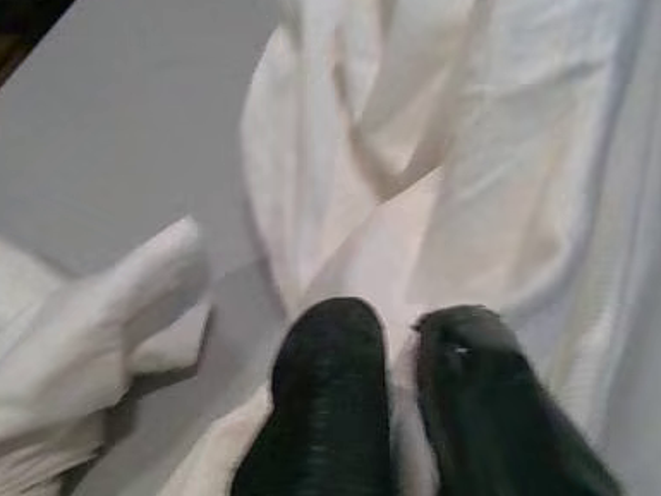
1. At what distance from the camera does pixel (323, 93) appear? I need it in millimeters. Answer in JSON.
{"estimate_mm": 236}
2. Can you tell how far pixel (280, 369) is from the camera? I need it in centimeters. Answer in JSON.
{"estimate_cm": 8.1}
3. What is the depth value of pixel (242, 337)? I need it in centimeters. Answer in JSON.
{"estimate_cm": 29.1}
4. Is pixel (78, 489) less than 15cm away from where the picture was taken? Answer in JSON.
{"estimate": false}
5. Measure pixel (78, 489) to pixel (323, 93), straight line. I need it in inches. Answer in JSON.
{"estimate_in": 7.4}
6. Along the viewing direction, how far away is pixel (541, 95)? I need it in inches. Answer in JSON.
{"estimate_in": 5.4}
